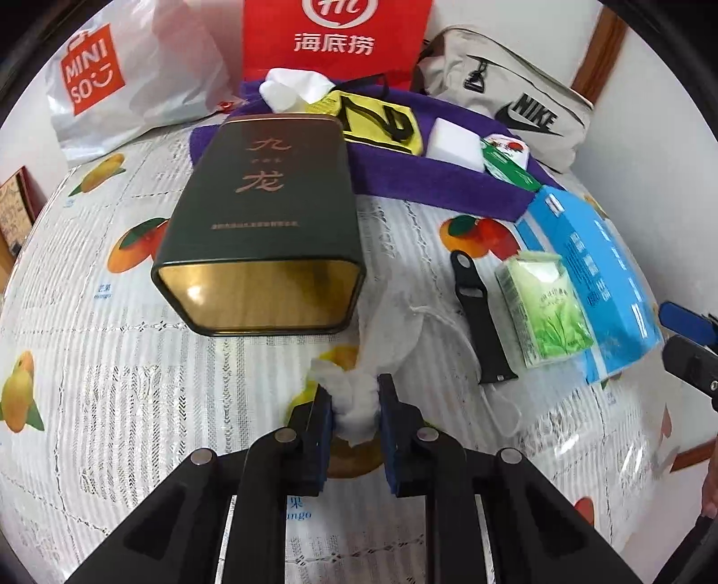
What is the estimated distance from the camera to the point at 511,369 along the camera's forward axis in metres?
0.15

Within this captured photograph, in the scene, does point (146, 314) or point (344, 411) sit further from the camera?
point (146, 314)

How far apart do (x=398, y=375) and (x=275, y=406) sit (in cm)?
6.2

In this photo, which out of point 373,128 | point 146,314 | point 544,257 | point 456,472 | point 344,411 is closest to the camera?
point 456,472

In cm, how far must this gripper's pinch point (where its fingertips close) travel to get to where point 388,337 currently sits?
2.8

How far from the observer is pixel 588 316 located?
0.487 feet

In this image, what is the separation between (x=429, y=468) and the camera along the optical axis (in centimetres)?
6.8

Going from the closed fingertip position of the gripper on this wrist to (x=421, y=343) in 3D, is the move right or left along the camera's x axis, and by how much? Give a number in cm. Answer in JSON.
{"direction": "right", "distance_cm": 3.7}

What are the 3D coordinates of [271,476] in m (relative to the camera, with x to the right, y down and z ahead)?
(-0.022, 0.043, 0.060)

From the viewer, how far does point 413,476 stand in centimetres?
6.6

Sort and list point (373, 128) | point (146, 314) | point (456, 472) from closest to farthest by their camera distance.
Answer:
point (456, 472), point (146, 314), point (373, 128)

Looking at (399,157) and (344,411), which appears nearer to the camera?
(344,411)

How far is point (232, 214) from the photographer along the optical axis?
0.09 m

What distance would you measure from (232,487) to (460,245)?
0.648ft

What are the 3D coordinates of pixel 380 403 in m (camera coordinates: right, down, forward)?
(0.010, 0.035, 0.101)

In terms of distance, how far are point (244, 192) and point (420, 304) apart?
0.11 m

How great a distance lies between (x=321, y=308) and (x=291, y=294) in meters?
0.02

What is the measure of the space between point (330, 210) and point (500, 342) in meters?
0.13

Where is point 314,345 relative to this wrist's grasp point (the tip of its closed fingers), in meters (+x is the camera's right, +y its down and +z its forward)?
(-0.019, -0.018, 0.006)

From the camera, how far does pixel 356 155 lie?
0.17 meters

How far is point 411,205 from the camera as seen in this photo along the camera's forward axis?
19.9cm

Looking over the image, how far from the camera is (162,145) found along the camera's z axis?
0.674ft

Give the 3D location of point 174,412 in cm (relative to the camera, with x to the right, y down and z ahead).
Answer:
(-8.7, 4.9, 10.6)

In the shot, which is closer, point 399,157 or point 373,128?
point 399,157

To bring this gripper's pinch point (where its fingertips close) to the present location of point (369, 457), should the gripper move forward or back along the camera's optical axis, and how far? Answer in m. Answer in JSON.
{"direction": "back", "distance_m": 0.018}

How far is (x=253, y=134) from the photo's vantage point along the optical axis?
11.6 cm

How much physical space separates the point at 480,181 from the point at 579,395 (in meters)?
0.18
